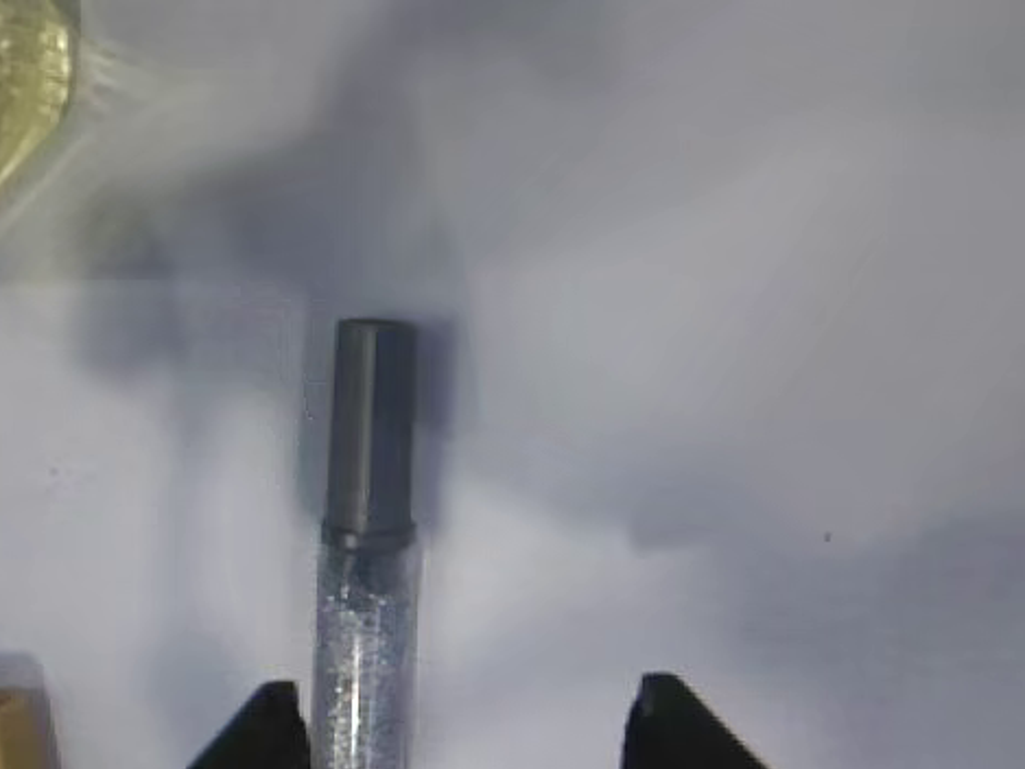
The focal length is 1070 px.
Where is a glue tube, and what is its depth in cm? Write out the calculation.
Location: (361, 724)
Opposite edges: (315, 682), (412, 686)
Span in the image = sqrt((412 - 315)^2 + (686 - 682)^2) = 97 px
Physical span: about 1.5 cm
Distance = focal length * physical span / span in the image = 1070 * 1.5 / 97 = 16.5 cm
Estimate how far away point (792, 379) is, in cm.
15.6
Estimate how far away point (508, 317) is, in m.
0.158
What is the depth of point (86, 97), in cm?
15.7
